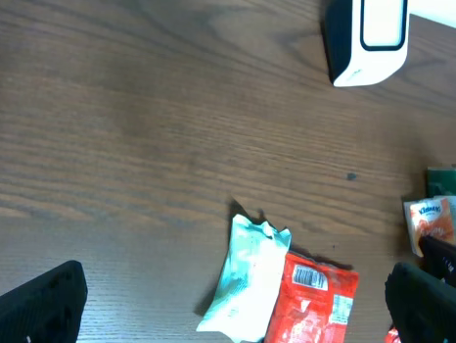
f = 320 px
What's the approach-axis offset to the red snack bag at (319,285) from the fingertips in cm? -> Close to 20 cm.
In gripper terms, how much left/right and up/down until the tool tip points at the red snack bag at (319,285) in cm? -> 10 cm right and 21 cm down should do it.
